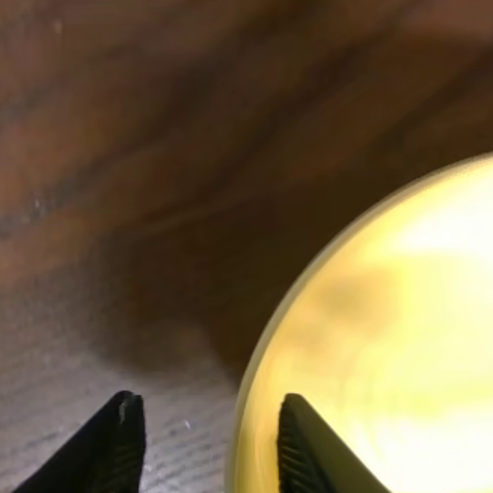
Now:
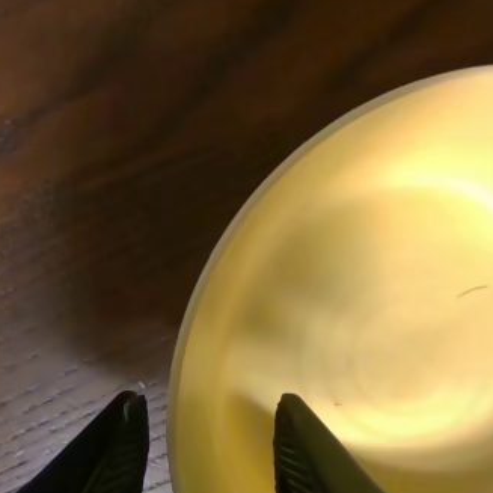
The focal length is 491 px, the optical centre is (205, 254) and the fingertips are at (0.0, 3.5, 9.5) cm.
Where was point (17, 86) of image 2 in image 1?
[83, 137]
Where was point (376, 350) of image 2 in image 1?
[419, 402]
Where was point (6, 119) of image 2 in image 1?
[71, 168]
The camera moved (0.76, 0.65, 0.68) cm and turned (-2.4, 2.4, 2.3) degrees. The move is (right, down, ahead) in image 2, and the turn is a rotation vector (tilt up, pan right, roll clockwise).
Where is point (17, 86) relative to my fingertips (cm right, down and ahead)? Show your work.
In image 1: (83, 137)
Lens distortion: small
With the camera's turn undone = (83, 137) rotated by (2.4, -2.4, -2.3) degrees = (54, 119)
Parallax in x = 54 − 17 = 37 px
Pixels from centre = 54 − 205 = -151 px
Depth = (focal length × move right − pixels from centre × move ahead) ÷ parallax = (491 × 0.76 − (-151) × 0.68) ÷ 37 = (373.16 − (-102.68)) ÷ 37 = 475.84 ÷ 37 = 12.9 cm
Right of the camera = (x − centre x) × depth ÷ focal length = (17 − 205) × 12.9 ÷ 491 = -4.9 cm
Down from the camera = (y − centre y) × depth ÷ focal length = (86 − 254) × 12.9 ÷ 491 = -4.4 cm
From the fingertips = (right, down, depth) − fingertips = (-4.9, -4.4, 12.9) − (0.0, 3.5, 9.5) = (-4.9, -7.9, 3.4) cm
Between the fingers? no
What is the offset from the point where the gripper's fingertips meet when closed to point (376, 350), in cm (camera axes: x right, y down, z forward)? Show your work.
In image 1: (419, 402)
Lens distortion: small
With the camera's turn undone = (419, 402) rotated by (2.4, -2.4, -2.3) degrees = (398, 369)
Parallax in x = 398 − 376 = 22 px
Pixels from centre = 398 − 205 = 193 px
Depth = (focal length × move right − pixels from centre × move ahead) ÷ parallax = (491 × 0.76 − 193 × 0.68) ÷ 22 = (373.16 − 131.24) ÷ 22 = 241.92 ÷ 22 = 11.0 cm
Right of the camera = (x − centre x) × depth ÷ focal length = (376 − 205) × 11.0 ÷ 491 = 3.8 cm
Down from the camera = (y − centre y) × depth ÷ focal length = (350 − 254) × 11.0 ÷ 491 = 2.2 cm
From the fingertips = (right, down, depth) − fingertips = (3.8, 2.2, 11.0) − (0.0, 3.5, 9.5) = (3.8, -1.3, 1.5) cm
Between the fingers? no
